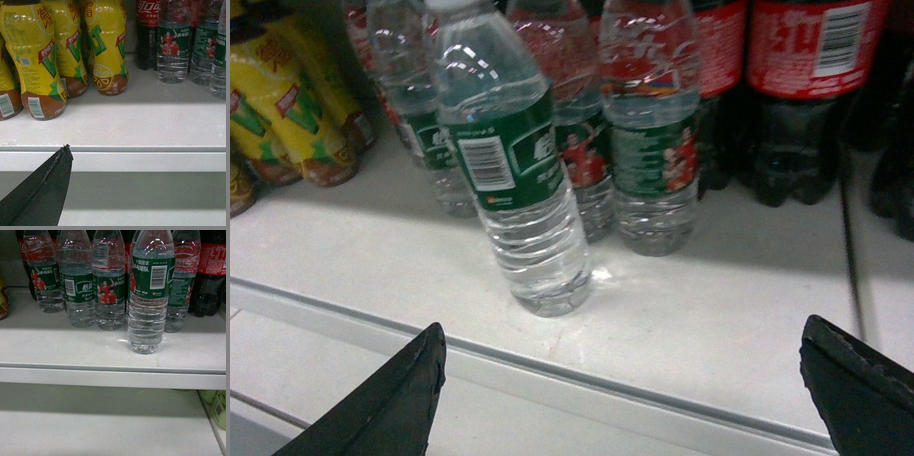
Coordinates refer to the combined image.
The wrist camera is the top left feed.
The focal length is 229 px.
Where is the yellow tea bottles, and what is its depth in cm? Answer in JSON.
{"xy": [36, 59], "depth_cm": 30.9}
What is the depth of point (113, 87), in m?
0.418
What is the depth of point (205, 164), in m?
0.314
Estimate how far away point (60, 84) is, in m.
0.360
